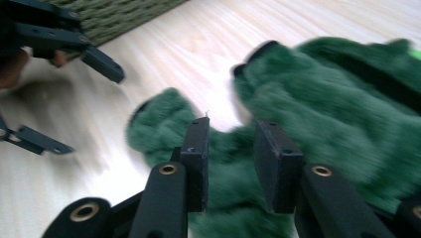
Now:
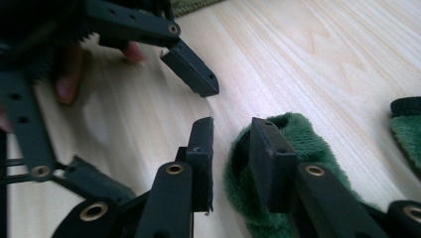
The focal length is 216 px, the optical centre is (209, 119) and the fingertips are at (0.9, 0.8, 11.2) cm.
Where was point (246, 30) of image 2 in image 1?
[150, 44]
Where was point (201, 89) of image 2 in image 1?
[112, 77]
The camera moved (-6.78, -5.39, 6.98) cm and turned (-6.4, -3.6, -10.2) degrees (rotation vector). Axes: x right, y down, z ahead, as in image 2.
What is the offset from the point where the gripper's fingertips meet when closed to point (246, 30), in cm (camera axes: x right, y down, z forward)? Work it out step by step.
Same point in image 1: (150, 44)
Lens distortion: small
With the camera's turn undone = (150, 44) rotated by (6.4, 3.6, 10.2) degrees = (179, 9)
Parallax in x = 179 - 246 = -67 px
Pixels from centre = 179 - 209 = -30 px
Depth = (focal length * move right - pixels from centre * move ahead) / parallax = (216 * (-6.78) - (-30) * 6.98) / (-67) = (-1464.48 - (-209.4)) / (-67) = -1255.08 / (-67) = 18.7 cm
Right of the camera = (x - centre x) * depth / focal length = (246 - 209) * 18.7 / 216 = 3.2 cm
Down from the camera = (y - centre y) * depth / focal length = (30 - 119) * 18.7 / 216 = -7.7 cm
From the fingertips = (right, down, depth) - fingertips = (3.2, -7.7, 18.7) - (0.9, 0.8, 11.2) = (2.3, -8.5, 7.5) cm
Between the fingers? no
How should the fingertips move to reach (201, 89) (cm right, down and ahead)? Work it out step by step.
Same point in image 1: (112, 77)
Lens distortion: small
With the camera's turn undone = (112, 77) rotated by (6.4, 3.6, 10.2) degrees = (136, 37)
Parallax in x = 136 - 201 = -65 px
Pixels from centre = 136 - 209 = -73 px
Depth = (focal length * move right - pixels from centre * move ahead) / parallax = (216 * (-6.78) - (-73) * 6.98) / (-65) = (-1464.48 - (-509.54)) / (-65) = -954.94 / (-65) = 14.7 cm
Right of the camera = (x - centre x) * depth / focal length = (201 - 209) * 14.7 / 216 = -0.5 cm
Down from the camera = (y - centre y) * depth / focal length = (89 - 119) * 14.7 / 216 = -2.0 cm
From the fingertips = (right, down, depth) - fingertips = (-0.5, -2.0, 14.7) - (0.9, 0.8, 11.2) = (-1.4, -2.8, 3.5) cm
Between the fingers? no
